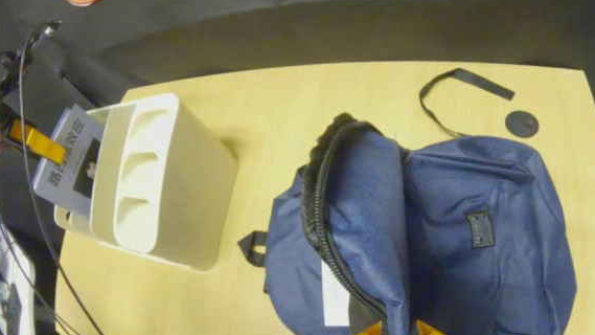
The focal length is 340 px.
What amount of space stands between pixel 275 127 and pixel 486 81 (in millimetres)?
382

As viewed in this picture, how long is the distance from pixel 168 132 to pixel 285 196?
7.89 inches

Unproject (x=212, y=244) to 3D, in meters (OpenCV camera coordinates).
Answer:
(-0.141, 0.133, 0.516)

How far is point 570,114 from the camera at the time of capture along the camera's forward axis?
396 mm

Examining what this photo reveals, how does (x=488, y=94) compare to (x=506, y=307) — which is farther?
(x=488, y=94)

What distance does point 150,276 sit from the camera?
0.564 m

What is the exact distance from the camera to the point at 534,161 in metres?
0.353

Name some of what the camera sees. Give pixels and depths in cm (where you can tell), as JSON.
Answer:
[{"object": "blue schoolbag", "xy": [488, 247], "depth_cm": 33.8}, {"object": "loose black strap", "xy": [486, 85], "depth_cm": 48.3}, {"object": "white book", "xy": [335, 297]}, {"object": "bookshelf", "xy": [175, 184], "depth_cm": 44.4}]

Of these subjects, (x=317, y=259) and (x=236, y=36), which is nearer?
(x=317, y=259)

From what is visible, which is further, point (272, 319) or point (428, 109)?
point (428, 109)

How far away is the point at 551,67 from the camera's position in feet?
1.464

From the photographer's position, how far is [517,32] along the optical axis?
0.400m

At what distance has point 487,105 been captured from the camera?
465 mm

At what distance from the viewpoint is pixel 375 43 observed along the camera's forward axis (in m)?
0.541

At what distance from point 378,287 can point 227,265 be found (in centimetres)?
41.9

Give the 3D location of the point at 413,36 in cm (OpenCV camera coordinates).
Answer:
(17.5, -24.9, 49.3)

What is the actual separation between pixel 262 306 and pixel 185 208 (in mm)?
189

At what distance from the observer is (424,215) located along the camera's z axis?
38.7 centimetres
